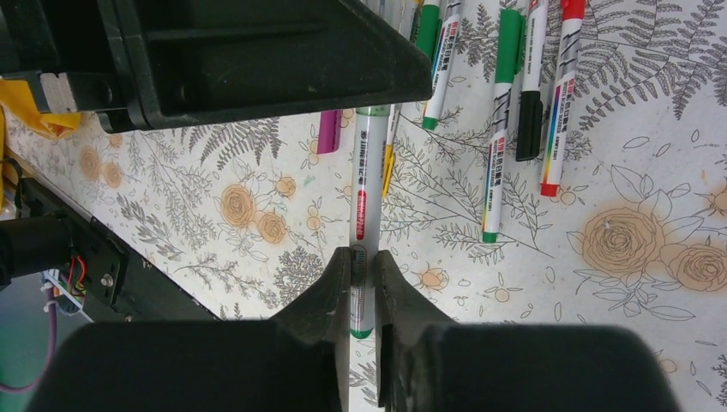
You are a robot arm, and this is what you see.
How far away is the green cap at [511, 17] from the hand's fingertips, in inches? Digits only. 6.7
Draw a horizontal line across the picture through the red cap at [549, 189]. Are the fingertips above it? no
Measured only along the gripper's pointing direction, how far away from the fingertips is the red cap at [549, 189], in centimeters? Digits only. 6.9
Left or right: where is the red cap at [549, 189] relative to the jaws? right
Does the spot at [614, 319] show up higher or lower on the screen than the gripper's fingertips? lower
